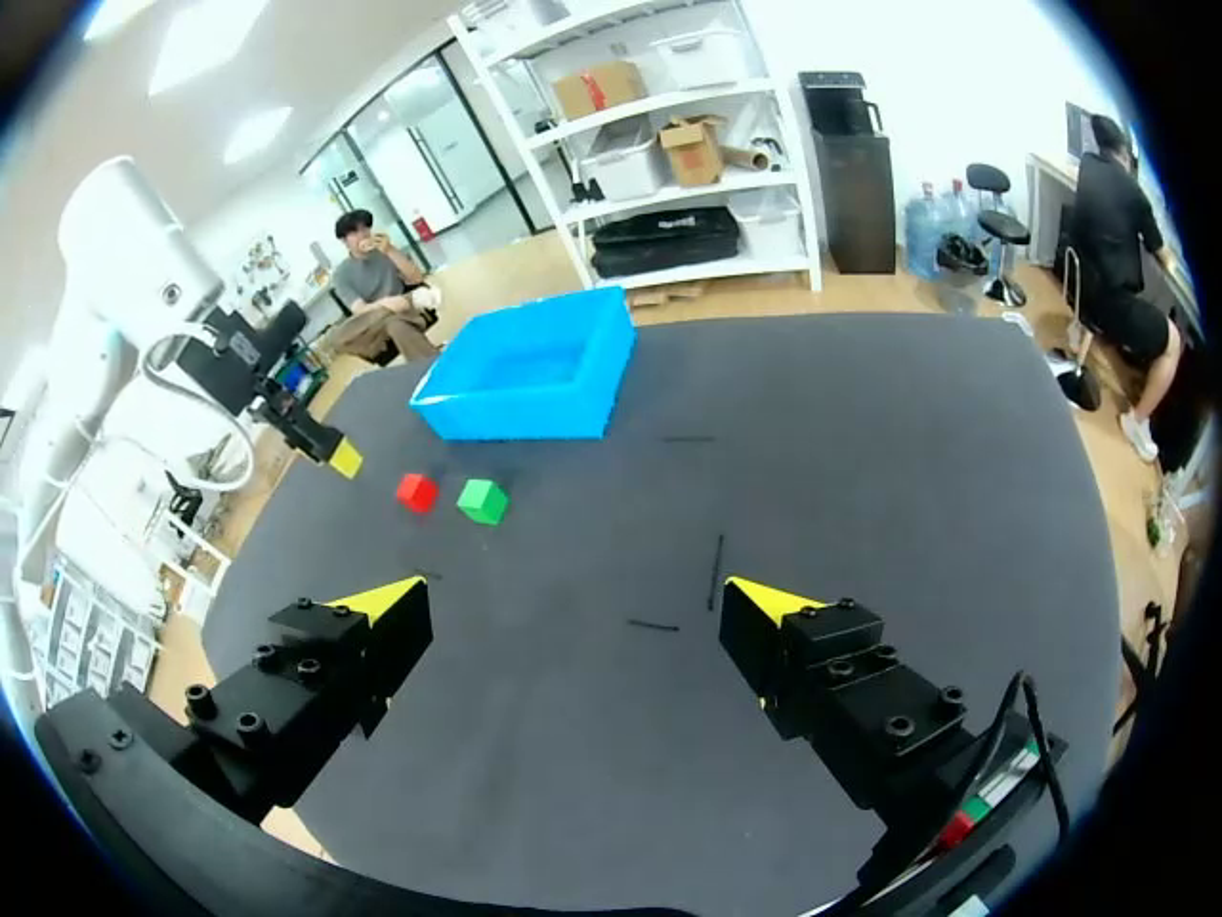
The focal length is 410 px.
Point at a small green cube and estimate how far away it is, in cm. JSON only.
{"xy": [482, 497], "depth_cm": 35.4}
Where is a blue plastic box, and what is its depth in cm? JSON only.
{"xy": [531, 371], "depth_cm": 50.5}
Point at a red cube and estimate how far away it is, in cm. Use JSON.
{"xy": [417, 491], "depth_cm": 40.5}
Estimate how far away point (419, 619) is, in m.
0.101
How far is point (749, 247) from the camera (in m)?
1.523
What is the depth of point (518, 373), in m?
0.514
